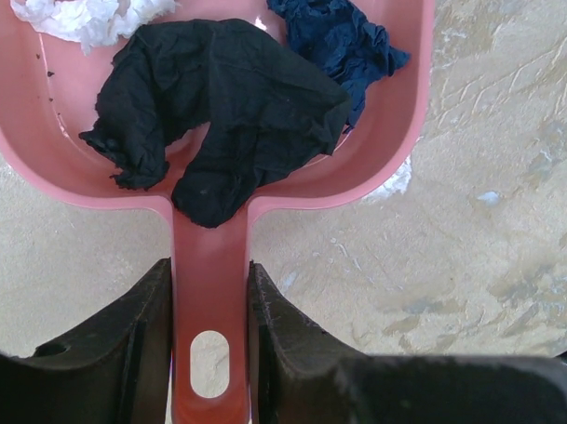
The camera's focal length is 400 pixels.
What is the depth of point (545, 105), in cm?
16.5
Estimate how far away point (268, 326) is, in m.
0.087
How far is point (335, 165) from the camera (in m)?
0.152
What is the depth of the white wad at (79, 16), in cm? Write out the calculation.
True size ~ 4.7 cm
Edge pixels: (17, 16), (159, 16)
Size in the image = 159 - 17 = 142 px
Depth = focal length * true size / size in the image = 400 * 4.7 / 142 = 13.2 cm
